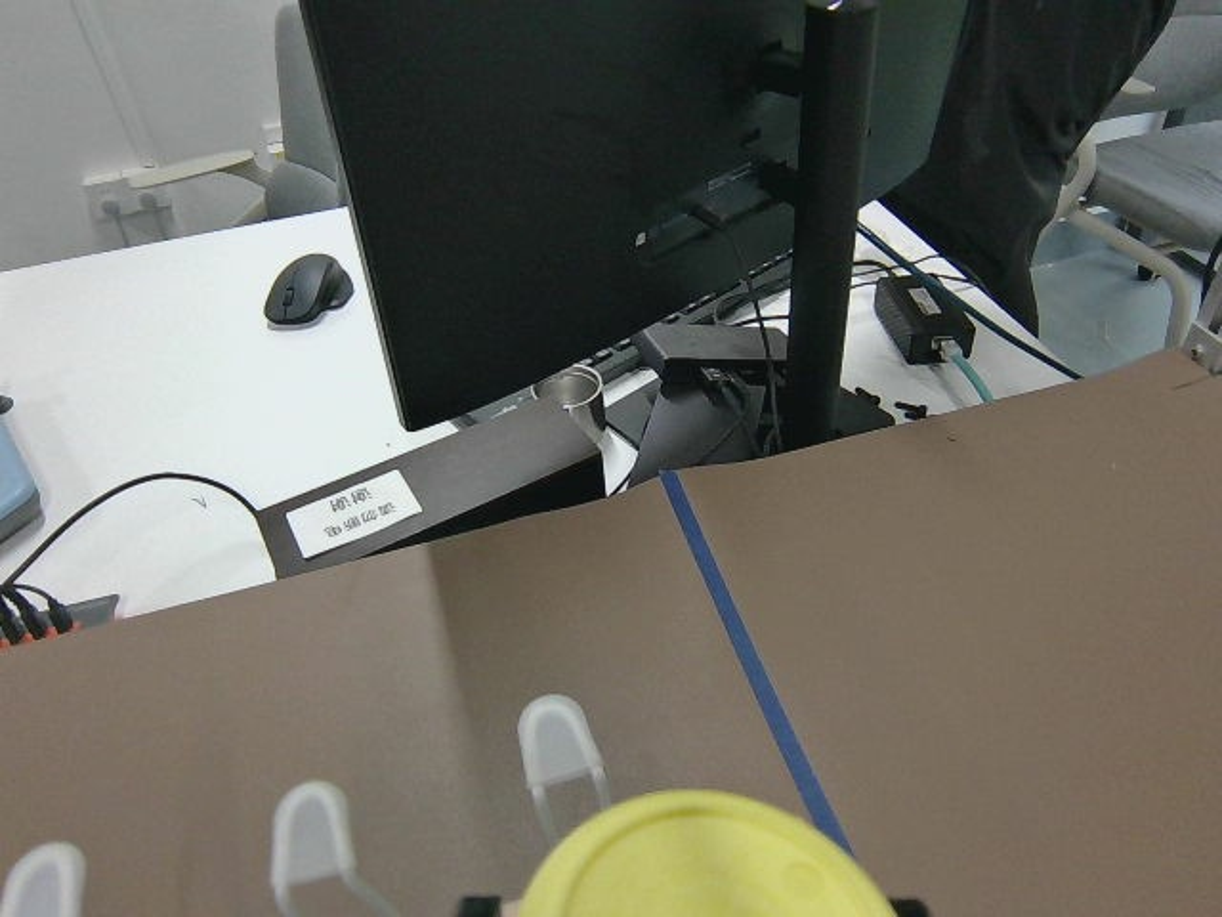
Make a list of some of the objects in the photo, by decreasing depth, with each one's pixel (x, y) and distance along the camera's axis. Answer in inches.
black computer mouse: [310, 285]; 35.0 in
black power adapter: [913, 318]; 30.1 in
metal cup: [579, 388]; 28.3 in
blue plastic object: [20, 497]; 26.7 in
black monitor: [527, 180]; 18.9 in
yellow round lid: [671, 853]; 6.7 in

